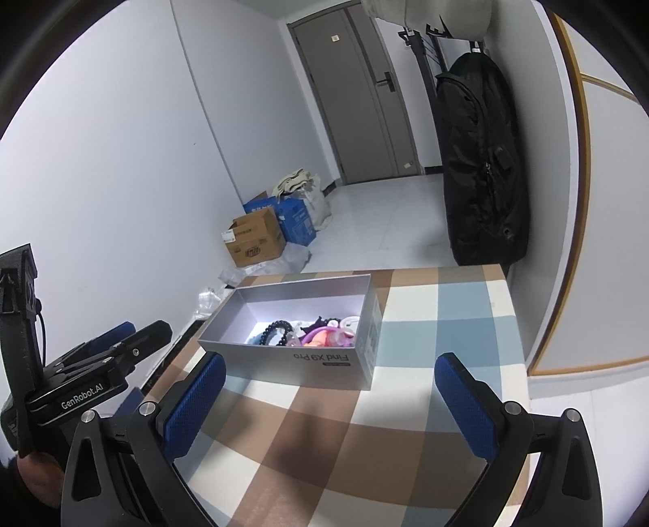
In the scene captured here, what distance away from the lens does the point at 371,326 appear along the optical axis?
23.0 cm

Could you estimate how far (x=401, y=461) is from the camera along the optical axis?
145mm

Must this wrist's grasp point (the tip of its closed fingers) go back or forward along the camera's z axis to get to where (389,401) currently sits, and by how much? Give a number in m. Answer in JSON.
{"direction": "forward", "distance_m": 0.064}

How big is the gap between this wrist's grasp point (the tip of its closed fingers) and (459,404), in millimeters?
71

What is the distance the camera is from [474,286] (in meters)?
0.267

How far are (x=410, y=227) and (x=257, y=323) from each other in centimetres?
122.2

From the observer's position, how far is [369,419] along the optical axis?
0.606ft

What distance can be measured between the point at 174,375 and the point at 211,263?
1.006 meters

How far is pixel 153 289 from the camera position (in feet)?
2.929

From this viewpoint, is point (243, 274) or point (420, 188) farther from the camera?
point (420, 188)

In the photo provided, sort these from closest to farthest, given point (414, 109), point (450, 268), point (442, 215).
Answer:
point (450, 268) → point (442, 215) → point (414, 109)

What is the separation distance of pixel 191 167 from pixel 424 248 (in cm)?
123.8

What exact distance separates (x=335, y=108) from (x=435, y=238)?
179.5 cm

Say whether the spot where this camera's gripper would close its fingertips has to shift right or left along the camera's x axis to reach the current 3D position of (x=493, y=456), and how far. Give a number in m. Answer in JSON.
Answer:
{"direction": "right", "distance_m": 0.045}

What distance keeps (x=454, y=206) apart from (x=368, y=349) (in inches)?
14.23

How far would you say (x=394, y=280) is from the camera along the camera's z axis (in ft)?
1.089

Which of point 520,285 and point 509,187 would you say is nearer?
point 509,187

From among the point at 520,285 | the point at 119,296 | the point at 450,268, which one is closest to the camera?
the point at 450,268

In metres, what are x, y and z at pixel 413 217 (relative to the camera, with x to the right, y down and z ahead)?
(0.511, -0.399, 1.465)

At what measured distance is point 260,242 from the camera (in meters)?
1.178

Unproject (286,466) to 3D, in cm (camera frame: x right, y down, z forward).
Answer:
(-3.7, 15.3, 16.4)

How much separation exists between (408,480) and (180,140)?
142.9 cm

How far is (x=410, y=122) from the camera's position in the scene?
74.75 inches

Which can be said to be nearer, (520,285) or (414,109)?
(520,285)

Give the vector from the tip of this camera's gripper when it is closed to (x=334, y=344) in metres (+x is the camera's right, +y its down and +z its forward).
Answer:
(0.002, 0.025, 0.110)

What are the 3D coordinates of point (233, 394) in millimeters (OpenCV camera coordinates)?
(-110, 127, 245)

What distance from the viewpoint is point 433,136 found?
1.902 m
